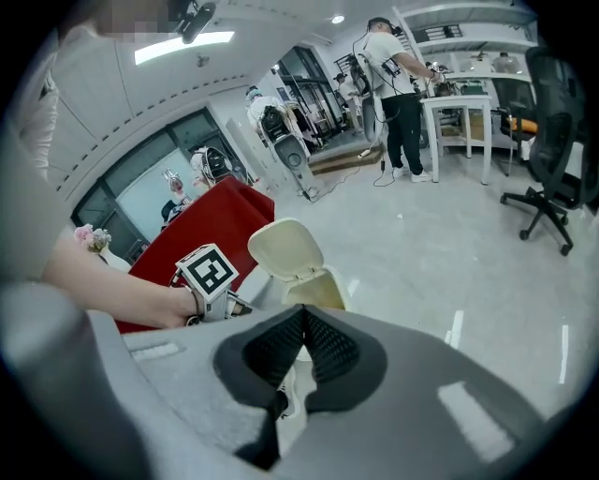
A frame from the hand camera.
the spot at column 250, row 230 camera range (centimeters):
42
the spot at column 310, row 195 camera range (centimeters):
210
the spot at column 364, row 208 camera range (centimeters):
128
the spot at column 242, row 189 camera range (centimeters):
41
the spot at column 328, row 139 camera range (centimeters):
464
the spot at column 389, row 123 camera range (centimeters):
104
